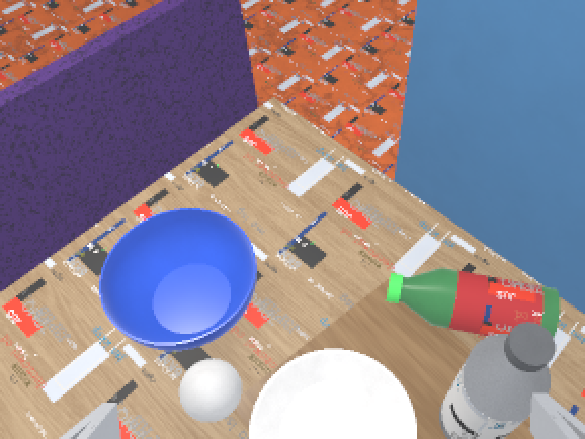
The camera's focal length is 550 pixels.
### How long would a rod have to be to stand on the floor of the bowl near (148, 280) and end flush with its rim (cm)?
5.8

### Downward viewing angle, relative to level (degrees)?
56

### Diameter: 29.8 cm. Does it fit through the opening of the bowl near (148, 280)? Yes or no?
No.

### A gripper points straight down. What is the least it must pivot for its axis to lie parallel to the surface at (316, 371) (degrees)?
61

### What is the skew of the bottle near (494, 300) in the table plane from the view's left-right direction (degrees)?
15

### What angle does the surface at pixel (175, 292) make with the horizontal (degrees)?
0

